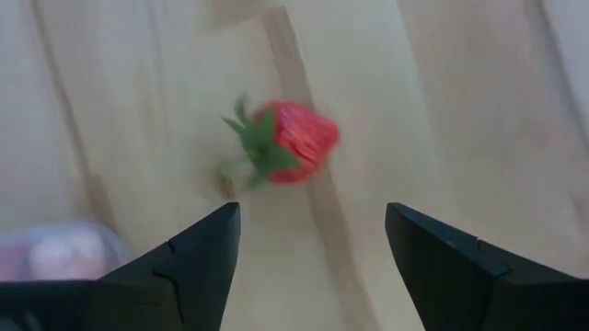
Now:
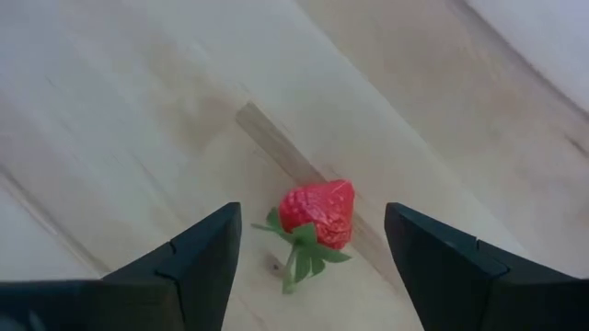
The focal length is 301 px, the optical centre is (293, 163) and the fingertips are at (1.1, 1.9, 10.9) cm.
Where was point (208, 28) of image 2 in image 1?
out of view
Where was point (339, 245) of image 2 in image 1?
[302, 172]
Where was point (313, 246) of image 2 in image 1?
[272, 151]
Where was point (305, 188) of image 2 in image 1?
[290, 103]
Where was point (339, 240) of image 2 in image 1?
[303, 165]
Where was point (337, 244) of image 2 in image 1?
[300, 168]
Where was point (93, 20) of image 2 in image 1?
out of view
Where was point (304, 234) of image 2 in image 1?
[267, 134]
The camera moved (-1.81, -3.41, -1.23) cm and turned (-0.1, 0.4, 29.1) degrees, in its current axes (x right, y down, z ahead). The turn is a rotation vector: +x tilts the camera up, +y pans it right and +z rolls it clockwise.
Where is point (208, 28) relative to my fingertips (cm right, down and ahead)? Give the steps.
In image 1: out of view, so can't triangulate
Depth by eye ≈ 13.6 cm
Right of the camera = (x - centre x) × depth / focal length = (208 - 293) × 13.6 / 301 = -3.8 cm
Down from the camera = (y - centre y) × depth / focal length = (28 - 163) × 13.6 / 301 = -6.1 cm
From the fingertips = (right, down, depth) - fingertips = (-3.8, -6.1, 13.6) - (1.1, 1.9, 10.9) = (-4.9, -8.0, 2.7) cm
If I closed now, would that point be between the fingertips? no
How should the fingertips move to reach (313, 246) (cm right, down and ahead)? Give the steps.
In image 1: (272, 151)
Lens distortion: small
Without the rotation = (272, 151) rotated by (0.1, -0.4, -29.1) degrees = (267, 163)
Shift in y = 163 - 246 = -83 px
Pixels from centre = 163 - 163 = 0 px
Depth = (focal length × move down - pixels from centre × move ahead) / shift = (301 × (-3.41) - 0 × (-1.23)) / (-83) = (-1026.41 - 0) / (-83) = -1026.41 / (-83) = 12.4 cm
Right of the camera = (x - centre x) × depth / focal length = (313 - 293) × 12.4 / 301 = 0.8 cm
Down from the camera = (y - centre y) × depth / focal length = (246 - 163) × 12.4 / 301 = 3.4 cm
From the fingertips = (right, down, depth) - fingertips = (0.8, 3.4, 12.4) - (1.1, 1.9, 10.9) = (-0.3, 1.5, 1.5) cm
If I closed now, would that point be between the fingertips? no
